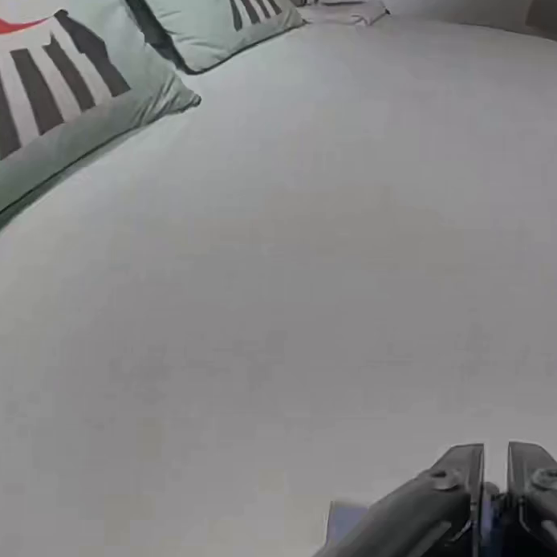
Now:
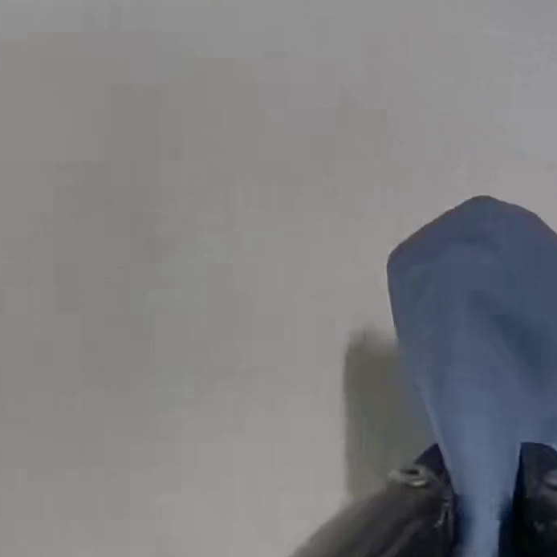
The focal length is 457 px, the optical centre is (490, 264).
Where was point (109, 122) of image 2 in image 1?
[329, 379]
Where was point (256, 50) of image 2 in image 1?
[424, 273]
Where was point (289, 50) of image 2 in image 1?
[451, 267]
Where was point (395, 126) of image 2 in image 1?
out of view
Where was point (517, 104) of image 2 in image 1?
out of view
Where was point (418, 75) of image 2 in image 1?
out of view
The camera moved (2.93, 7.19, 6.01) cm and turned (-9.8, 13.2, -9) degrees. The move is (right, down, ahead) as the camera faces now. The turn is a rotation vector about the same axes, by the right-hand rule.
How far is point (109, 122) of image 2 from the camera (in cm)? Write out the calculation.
In image 1: (329, 379)
Lens distortion: too large to triangulate
Estimated depth ≈ 15.9 cm
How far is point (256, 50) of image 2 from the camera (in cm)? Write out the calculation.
In image 1: (424, 273)
Lens distortion: too large to triangulate
Estimated depth ≈ 23.9 cm
